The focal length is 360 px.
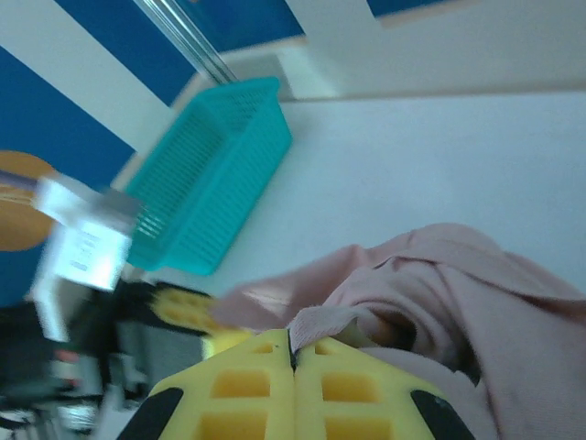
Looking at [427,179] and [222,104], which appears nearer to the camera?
[427,179]

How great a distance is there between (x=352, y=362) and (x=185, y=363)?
0.504 feet

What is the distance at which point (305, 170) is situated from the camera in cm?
56.6

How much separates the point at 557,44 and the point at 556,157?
0.113 meters

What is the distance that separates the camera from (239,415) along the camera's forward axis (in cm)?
5.9

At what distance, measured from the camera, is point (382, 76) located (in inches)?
20.51

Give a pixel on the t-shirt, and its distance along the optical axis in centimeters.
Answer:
(320, 321), 9.2 centimeters

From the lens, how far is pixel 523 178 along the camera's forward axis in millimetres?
361

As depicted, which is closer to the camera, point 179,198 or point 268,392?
point 268,392

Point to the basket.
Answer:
(206, 175)

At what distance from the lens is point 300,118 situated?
65.4cm

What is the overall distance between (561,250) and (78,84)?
0.702 metres

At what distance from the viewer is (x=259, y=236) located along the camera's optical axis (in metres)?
0.544

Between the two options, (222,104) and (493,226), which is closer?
(493,226)

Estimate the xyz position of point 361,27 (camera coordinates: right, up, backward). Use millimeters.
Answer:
(91, 251, -466)

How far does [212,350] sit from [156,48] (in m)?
0.642

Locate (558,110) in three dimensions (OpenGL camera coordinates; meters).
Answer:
(0.284, 0.116, -0.379)

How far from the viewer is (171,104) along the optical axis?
70.5cm

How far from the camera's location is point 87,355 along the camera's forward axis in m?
0.171
